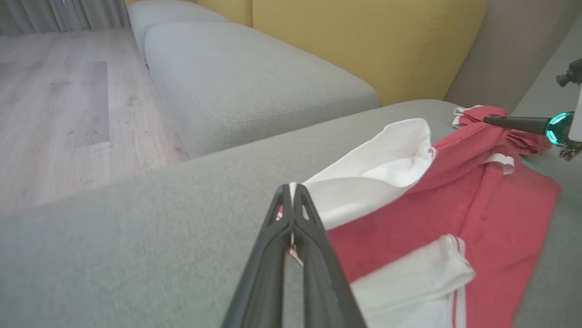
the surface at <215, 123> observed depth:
481 mm
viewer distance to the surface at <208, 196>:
251 mm
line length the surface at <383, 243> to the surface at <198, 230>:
180 mm
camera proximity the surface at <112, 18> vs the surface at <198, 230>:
The surface at <198, 230>
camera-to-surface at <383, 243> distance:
213 mm
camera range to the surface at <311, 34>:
941 mm
